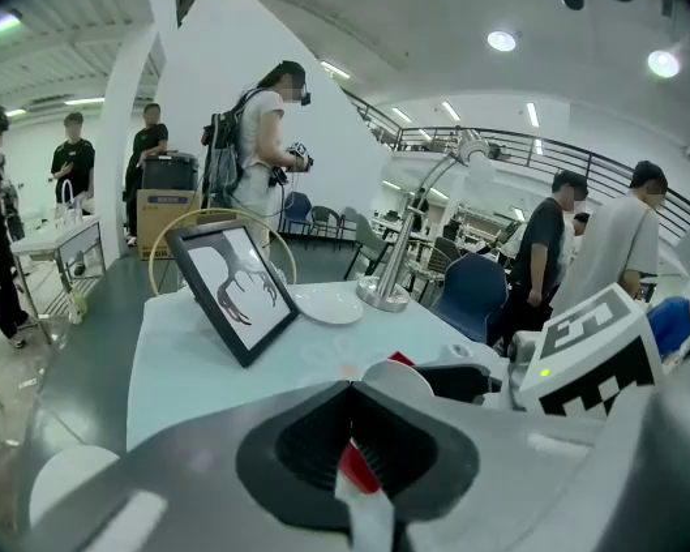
Depth estimate for the surface at (285, 372), please.
=> ~24.1 cm
How far into the scene is the surface at (196, 392), counting from the camera?
=> ~17.3 cm
What distance is the surface at (240, 307) from the camera at?
=> ~25.4 cm
